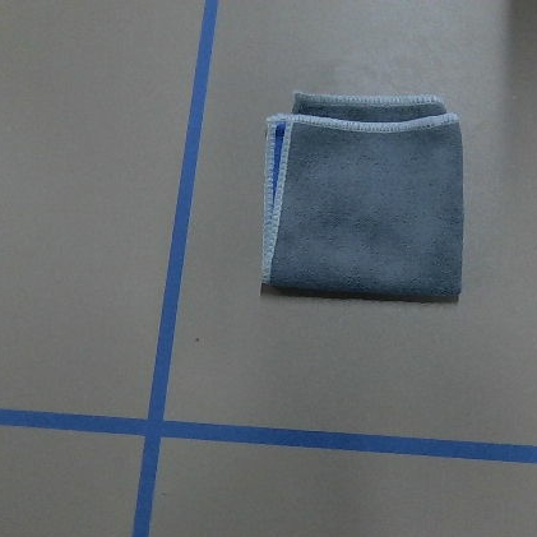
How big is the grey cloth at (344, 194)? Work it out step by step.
Physical size ≈ 12.8 cm
Endpoints: (265, 193), (462, 197)
Apparent size = sqrt((462 - 265)^2 + (197 - 193)^2) = 197 px
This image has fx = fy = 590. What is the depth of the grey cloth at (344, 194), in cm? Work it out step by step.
Depth = focal length * physical size / apparent size = 590 * 12.8 / 197 = 38.3 cm
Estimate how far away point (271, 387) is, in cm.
36.9
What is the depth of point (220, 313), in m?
0.381
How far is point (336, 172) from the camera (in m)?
0.387
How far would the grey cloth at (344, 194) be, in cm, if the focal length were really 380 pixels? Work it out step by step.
Depth = focal length * physical size / apparent size = 380 * 12.8 / 197 = 24.7 cm
